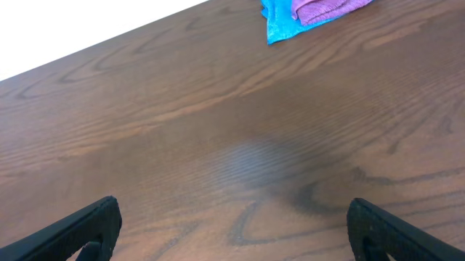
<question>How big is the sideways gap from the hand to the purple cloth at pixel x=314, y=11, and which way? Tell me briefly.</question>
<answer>Close to 151mm right.</answer>
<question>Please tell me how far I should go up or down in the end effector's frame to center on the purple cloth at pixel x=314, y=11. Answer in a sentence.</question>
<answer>The gripper should go 91mm up.</answer>
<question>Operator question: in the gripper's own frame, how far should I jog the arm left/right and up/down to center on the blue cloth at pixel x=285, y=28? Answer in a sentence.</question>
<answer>Move 102mm right and 61mm up.</answer>
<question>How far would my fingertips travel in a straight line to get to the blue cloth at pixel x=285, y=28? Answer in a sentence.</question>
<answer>It measures 434mm.</answer>
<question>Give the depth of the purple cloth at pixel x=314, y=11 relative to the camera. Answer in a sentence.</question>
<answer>I'd estimate 431mm.</answer>
